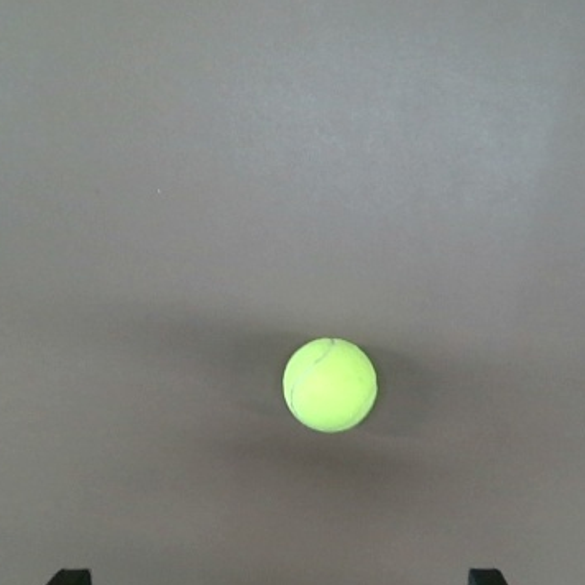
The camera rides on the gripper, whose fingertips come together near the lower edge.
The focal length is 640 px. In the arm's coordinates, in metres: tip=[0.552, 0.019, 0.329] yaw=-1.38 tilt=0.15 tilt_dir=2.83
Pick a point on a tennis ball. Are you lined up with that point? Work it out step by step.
Tennis ball: at (329, 377)
Going straight down, the gripper lands at: (337, 337)
Error right in the image ≈ -0.004 m
Error up in the image ≈ -0.022 m
Image right, in the arm's axes = (cos(yaw), sin(yaw)) = (cos(-1.38), sin(-1.38)) = (0.190, -0.982)
Image up, in the arm's axes = (-sin(yaw), cos(yaw)) = (0.982, 0.190)
Move = error right · image right + error up · image up = -0.004 · (0.190, -0.982) + (-0.022) · (0.982, 0.190) = (-0.022, 0.000) m
Goal = tip + move = (0.552, 0.019) + (-0.022, 0.000) = (0.530, 0.019) m
Length of the move = √((-0.022)² + 0.000²) = 0.022 m
Lined up (within 0.02 m)? 0.022 ≥ 0.02, so no
